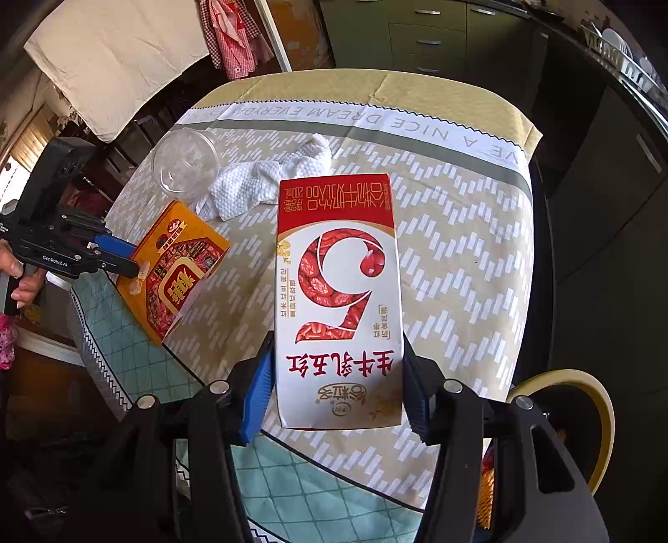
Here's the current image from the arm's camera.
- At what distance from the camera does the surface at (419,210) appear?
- 0.197 metres.
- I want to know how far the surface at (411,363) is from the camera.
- 0.091 metres.
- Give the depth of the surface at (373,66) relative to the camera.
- 1.306 metres.
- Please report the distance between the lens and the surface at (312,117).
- 0.276 metres.
